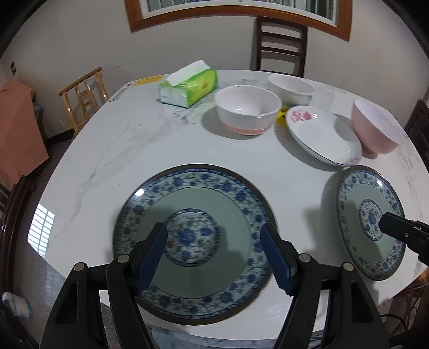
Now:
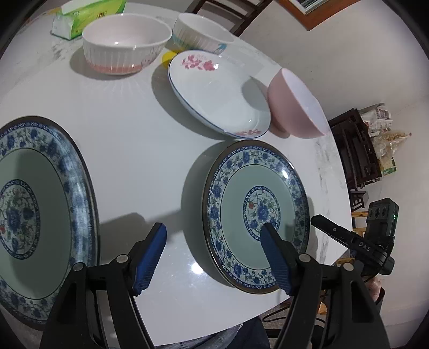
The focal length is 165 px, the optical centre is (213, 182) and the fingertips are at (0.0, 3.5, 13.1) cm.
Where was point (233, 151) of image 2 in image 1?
[345, 176]
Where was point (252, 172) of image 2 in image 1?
[360, 189]
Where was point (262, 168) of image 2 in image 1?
[365, 186]
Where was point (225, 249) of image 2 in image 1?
[352, 245]
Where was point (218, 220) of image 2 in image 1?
[346, 224]
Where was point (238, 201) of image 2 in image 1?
[355, 211]
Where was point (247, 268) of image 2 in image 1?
[367, 261]
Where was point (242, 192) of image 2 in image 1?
[356, 205]
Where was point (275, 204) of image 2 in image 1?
[379, 211]
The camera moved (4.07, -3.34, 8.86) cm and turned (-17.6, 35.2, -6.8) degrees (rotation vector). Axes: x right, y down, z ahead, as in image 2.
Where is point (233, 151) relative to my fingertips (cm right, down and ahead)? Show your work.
Match in image 1: (345, 176)
Lens distortion: too large to triangulate
Depth by eye ≈ 19.6 cm
Right of the camera = (x − centre x) × depth ÷ focal length = (233 − 213) × 19.6 ÷ 165 = 2.4 cm
Down from the camera = (y − centre y) × depth ÷ focal length = (151 − 182) × 19.6 ÷ 165 = -3.7 cm
From the fingertips = (right, down, depth) − fingertips = (2.4, -3.7, 19.6) − (0.0, 3.5, 13.1) = (2.4, -7.2, 6.5) cm
Is that point where the fingertips would close? no
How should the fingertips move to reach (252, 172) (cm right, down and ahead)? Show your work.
Match in image 1: (360, 189)
Lens distortion: too large to triangulate
Depth by eye ≈ 21.9 cm
Right of the camera = (x − centre x) × depth ÷ focal length = (252 − 213) × 21.9 ÷ 165 = 5.2 cm
Down from the camera = (y − centre y) × depth ÷ focal length = (172 − 182) × 21.9 ÷ 165 = -1.3 cm
From the fingertips = (right, down, depth) − fingertips = (5.2, -1.3, 21.9) − (0.0, 3.5, 13.1) = (5.2, -4.8, 8.8) cm
Is that point where the fingertips would close? no
